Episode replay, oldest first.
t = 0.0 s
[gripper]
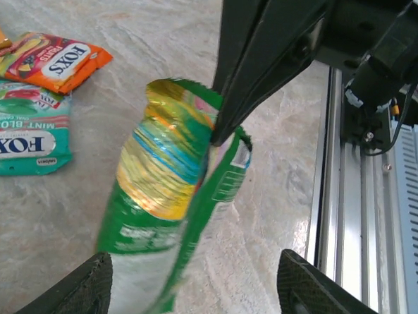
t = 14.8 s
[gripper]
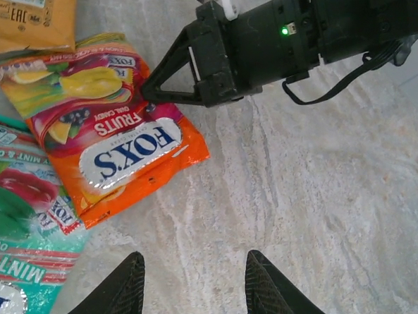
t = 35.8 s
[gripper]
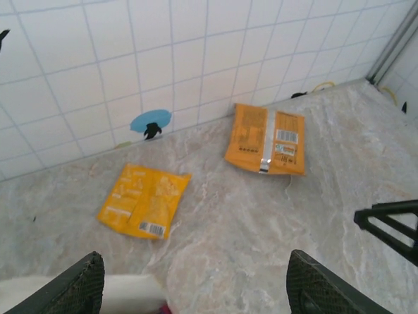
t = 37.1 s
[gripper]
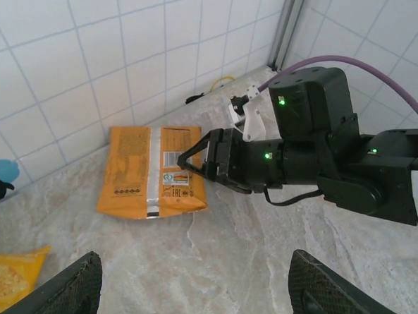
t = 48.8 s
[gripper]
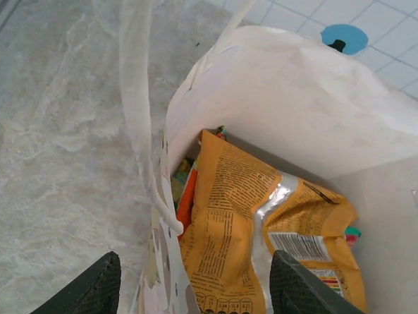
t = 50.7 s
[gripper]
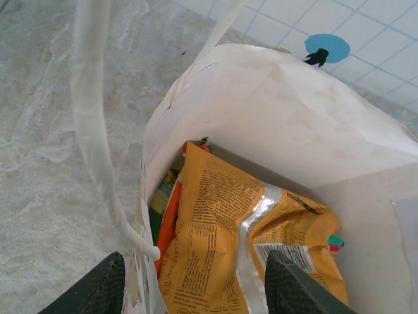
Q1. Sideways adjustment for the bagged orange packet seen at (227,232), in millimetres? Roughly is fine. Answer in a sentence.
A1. Compared with the fingertips, the bagged orange packet seen at (227,232) sits off to the side by 25 millimeters right.

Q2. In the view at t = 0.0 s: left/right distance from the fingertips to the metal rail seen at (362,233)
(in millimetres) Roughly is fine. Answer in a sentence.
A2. The lateral move that lines the hand up with the metal rail seen at (362,233) is 206 millimeters right.

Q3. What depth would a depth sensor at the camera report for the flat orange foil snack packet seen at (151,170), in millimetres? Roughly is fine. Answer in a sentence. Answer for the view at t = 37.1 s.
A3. The flat orange foil snack packet seen at (151,170) is at a depth of 415 millimeters.

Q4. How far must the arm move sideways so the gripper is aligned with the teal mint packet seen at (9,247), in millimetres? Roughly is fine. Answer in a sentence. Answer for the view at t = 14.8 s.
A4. Seen from the wrist camera, the teal mint packet seen at (9,247) is offset from the fingertips by 130 millimeters left.

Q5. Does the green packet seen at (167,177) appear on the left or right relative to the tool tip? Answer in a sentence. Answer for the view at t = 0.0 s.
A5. Aligning the TCP with the green packet seen at (167,177) requires a shift to the left.

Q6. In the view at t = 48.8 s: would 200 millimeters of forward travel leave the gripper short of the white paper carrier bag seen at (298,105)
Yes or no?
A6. no

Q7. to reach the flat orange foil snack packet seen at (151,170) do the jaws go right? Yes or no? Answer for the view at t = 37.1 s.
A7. no

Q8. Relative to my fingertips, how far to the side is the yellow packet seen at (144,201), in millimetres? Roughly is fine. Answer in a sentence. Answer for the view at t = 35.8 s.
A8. Lining my fingers up with the yellow packet seen at (144,201) takes a sideways move of 87 millimeters left.

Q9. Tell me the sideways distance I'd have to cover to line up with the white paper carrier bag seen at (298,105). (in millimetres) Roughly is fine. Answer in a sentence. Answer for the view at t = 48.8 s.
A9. The off-center distance of the white paper carrier bag seen at (298,105) from the gripper centerline is 72 millimeters right.

